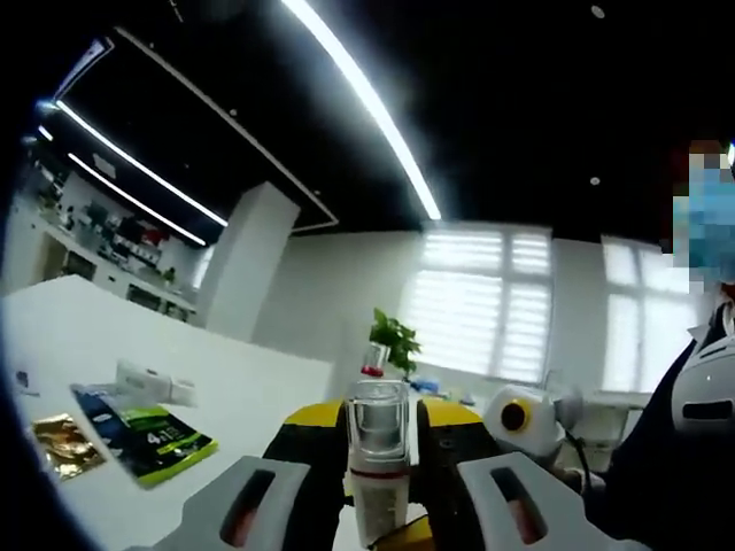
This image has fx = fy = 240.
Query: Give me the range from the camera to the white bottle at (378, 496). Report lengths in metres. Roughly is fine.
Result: 0.09 m.
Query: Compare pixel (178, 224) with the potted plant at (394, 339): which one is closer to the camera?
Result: The potted plant at (394, 339).
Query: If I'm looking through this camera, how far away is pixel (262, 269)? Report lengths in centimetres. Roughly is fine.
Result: 279 cm.
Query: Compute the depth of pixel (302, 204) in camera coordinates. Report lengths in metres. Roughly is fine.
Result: 3.32 m.
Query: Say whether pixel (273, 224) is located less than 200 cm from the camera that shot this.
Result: Nope.
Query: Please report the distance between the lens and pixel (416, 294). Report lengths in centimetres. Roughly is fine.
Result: 279 cm.
